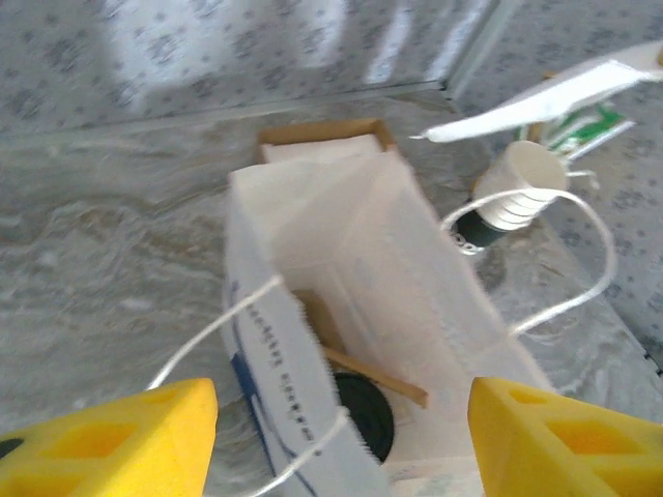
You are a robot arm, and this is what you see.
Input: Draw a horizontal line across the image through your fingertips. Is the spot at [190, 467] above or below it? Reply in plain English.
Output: In the image, the spot at [190, 467] is below the fingertips.
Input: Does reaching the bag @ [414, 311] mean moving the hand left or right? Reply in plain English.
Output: Right, I think.
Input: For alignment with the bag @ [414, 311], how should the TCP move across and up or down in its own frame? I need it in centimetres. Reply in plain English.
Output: To line the gripper up with the bag @ [414, 311] in its own frame, it should move 5.8 centimeters to the right and 11.0 centimeters down.
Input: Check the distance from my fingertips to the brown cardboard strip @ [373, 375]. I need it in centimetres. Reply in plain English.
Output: Approximately 29.6 centimeters.
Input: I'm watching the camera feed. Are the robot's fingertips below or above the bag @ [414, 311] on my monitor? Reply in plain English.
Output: In the photo, the robot's fingertips are below the bag @ [414, 311].
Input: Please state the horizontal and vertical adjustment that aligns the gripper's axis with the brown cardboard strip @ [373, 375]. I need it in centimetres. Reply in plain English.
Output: It's 3.0 centimeters to the right and 19.6 centimeters down.
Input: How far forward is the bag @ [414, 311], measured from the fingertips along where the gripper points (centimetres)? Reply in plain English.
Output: Approximately 20.0 centimeters.
